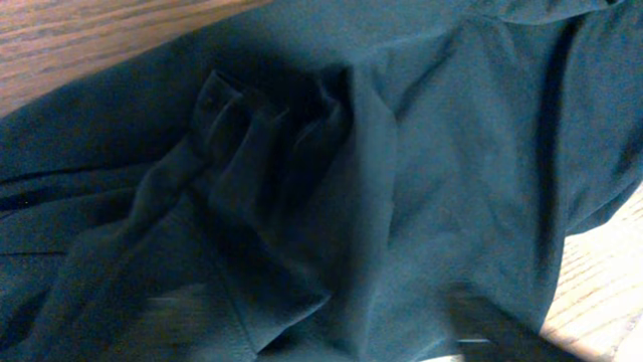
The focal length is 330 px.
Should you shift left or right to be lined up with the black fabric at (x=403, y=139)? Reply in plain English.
With the gripper as reference, the black fabric at (x=403, y=139) sits to the right.
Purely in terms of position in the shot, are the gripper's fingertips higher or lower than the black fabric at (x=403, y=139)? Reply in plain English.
The gripper's fingertips are lower in the shot.
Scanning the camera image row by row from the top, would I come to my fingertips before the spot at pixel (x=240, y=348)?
Yes.
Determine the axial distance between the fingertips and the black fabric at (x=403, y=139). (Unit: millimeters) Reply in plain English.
Ignoring sideways offset, the black fabric at (x=403, y=139) is ahead of the fingertips along the tool axis by 97 millimeters.
